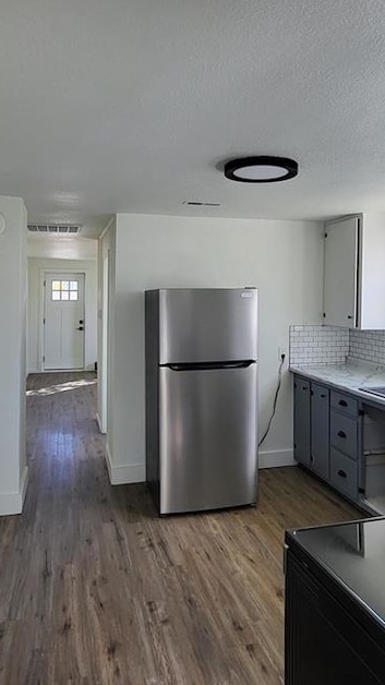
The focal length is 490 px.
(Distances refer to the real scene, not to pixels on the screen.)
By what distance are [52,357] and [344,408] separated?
662 cm

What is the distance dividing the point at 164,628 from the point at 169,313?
1851mm

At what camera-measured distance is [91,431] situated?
5696 millimetres

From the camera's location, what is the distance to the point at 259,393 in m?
4.39

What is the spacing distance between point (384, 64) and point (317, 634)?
58.4 inches

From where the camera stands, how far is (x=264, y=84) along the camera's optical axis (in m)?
1.42

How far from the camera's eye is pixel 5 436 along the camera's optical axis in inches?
139

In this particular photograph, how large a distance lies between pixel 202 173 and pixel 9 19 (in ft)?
5.03

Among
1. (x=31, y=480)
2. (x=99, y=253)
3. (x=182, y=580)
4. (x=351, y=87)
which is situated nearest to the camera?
(x=351, y=87)

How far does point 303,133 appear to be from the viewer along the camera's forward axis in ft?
6.11

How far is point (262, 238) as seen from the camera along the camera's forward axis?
4242mm

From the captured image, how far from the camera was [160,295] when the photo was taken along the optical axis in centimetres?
341

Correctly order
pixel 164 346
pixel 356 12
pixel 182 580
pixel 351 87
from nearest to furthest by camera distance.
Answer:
pixel 356 12
pixel 351 87
pixel 182 580
pixel 164 346

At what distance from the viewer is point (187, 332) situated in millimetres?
3491

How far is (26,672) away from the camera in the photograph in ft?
7.10

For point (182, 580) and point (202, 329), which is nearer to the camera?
point (182, 580)

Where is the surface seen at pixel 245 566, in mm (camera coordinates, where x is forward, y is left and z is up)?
(2936, -313, -1270)

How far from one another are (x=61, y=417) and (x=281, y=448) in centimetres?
302

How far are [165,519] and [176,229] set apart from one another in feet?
7.28

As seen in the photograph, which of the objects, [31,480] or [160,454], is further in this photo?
[31,480]

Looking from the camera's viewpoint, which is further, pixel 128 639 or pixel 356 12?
pixel 128 639

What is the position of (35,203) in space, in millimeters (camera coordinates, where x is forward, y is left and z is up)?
(3559, 1149, 1038)

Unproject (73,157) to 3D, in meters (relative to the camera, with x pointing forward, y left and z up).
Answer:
(2.27, 0.56, 0.88)
